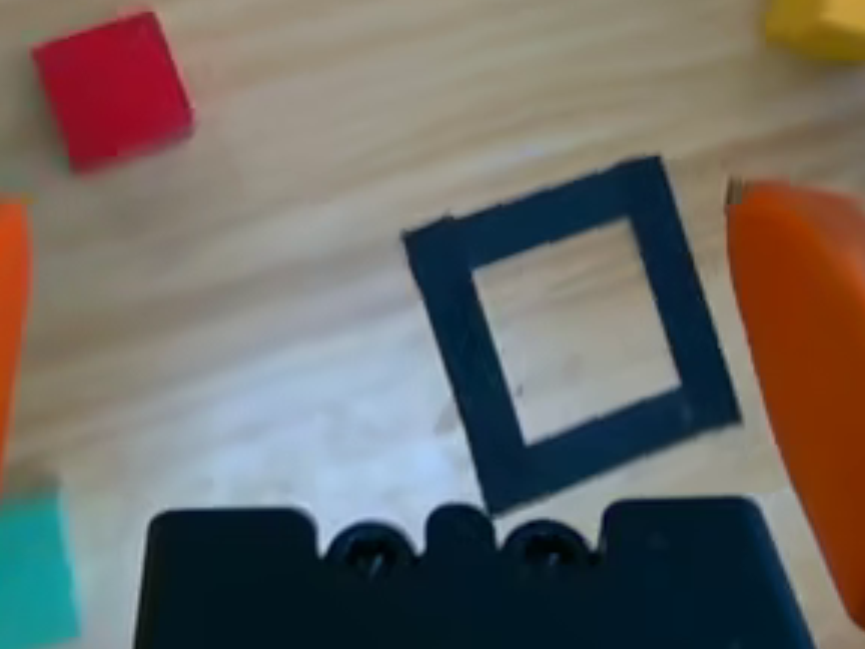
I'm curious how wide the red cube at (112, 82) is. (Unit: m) Around 0.038 m.
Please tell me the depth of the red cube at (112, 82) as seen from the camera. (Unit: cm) Around 36.2 cm.
